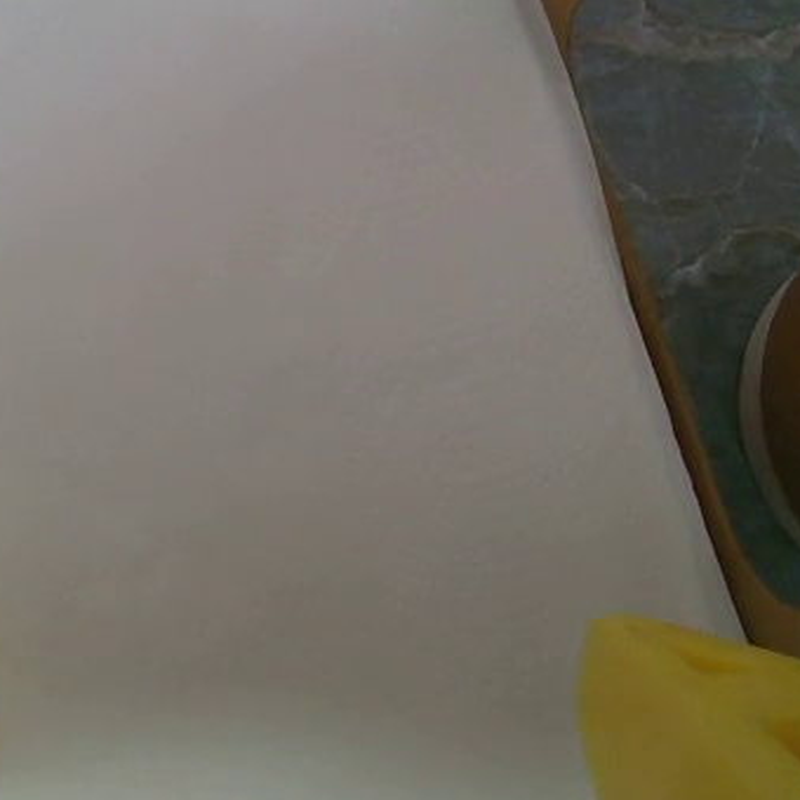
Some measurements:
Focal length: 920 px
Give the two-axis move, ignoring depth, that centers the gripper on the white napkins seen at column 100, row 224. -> Move 1 inch left and 1 inch up.
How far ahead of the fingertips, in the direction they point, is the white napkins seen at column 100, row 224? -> Still 2 inches.
